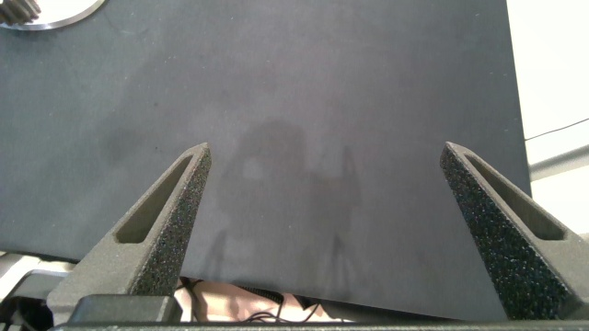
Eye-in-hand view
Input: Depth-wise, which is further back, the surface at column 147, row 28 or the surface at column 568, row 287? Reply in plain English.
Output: The surface at column 147, row 28.
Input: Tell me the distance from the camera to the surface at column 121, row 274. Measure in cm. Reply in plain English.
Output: I'd estimate 6.8 cm.
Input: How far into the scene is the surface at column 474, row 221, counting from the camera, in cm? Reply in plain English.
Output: Close to 10.1 cm.
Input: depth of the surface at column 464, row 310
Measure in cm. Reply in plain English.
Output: About 27.7 cm from the camera.
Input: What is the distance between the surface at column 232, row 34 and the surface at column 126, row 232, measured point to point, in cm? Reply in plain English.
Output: About 29.2 cm, straight-line.
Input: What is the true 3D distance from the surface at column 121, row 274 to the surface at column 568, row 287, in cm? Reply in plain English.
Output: That's roughly 10.0 cm.
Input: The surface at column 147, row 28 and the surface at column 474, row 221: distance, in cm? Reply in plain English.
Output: Straight line: 33.9 cm.
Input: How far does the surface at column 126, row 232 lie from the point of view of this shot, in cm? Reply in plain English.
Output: Roughly 8.2 cm from the viewpoint.
